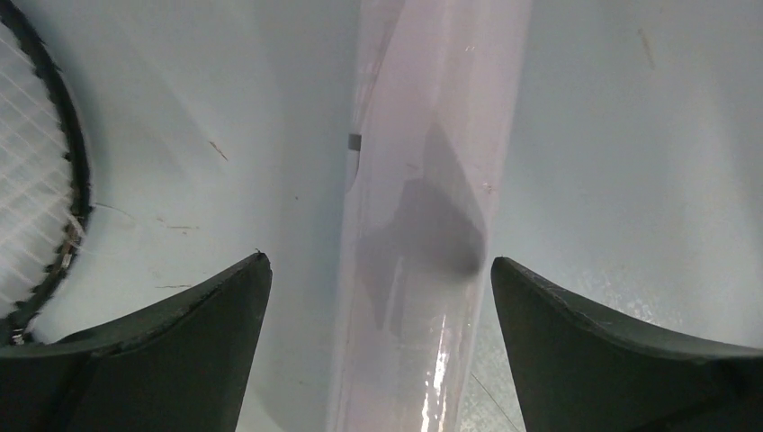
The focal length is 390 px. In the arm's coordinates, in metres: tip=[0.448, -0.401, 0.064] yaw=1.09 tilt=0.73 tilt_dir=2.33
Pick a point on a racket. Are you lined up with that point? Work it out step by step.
Racket: at (46, 207)
Going straight down, the gripper lands at: (352, 233)
Offset right in the image: about -0.126 m
Offset up in the image: about 0.021 m
Image right, in the arm's axes = (cos(yaw), sin(yaw)) = (cos(1.09), sin(1.09)) = (0.462, 0.887)
Image up, in the arm's axes = (-sin(yaw), cos(yaw)) = (-0.887, 0.462)
Move = offset right * image right + offset up * image up = -0.126 * (0.462, 0.887) + 0.021 * (-0.887, 0.462) = (-0.077, -0.102) m
New position = tip + move = (0.448, -0.401) + (-0.077, -0.102) = (0.371, -0.503) m
Distance to move = sqrt((-0.077)^2 + (-0.102)^2) = 0.128 m
Lined up (within 0.02 m)? 0.128 >= 0.02, so no
